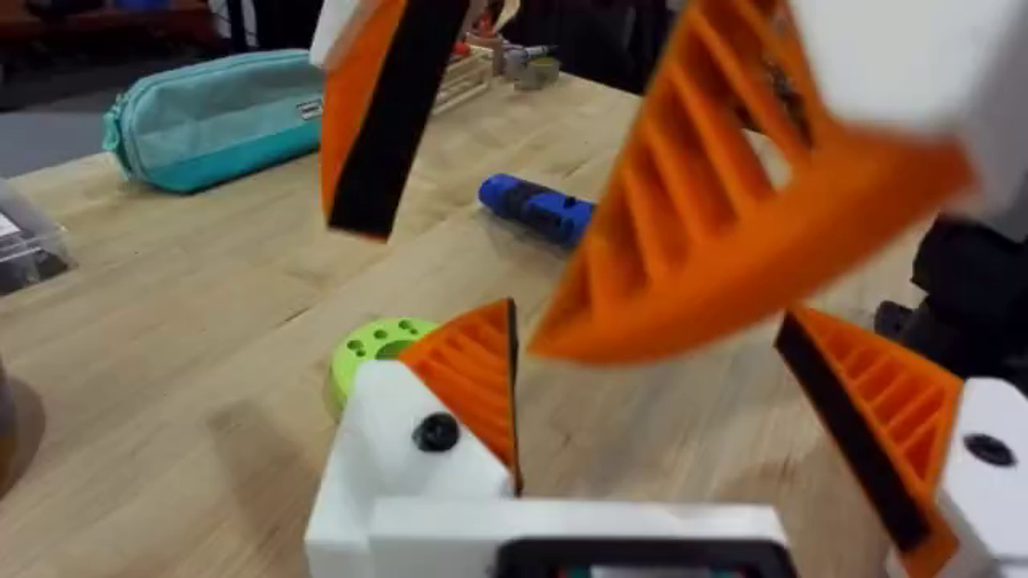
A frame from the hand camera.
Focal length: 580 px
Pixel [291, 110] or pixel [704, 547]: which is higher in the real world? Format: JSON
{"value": "pixel [704, 547]"}
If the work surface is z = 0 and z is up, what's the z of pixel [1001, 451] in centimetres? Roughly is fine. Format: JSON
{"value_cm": 23}
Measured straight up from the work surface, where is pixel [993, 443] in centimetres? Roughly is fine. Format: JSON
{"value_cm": 23}
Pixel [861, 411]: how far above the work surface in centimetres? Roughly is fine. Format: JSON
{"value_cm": 22}
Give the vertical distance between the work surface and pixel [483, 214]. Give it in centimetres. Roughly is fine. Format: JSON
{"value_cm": 0}
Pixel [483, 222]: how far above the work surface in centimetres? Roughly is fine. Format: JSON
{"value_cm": 0}
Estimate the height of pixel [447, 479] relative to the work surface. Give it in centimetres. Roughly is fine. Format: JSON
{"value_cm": 19}
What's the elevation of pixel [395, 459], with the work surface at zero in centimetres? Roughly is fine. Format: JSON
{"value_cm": 19}
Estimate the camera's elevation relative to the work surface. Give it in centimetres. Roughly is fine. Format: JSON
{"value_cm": 29}
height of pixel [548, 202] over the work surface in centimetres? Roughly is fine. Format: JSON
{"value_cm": 4}
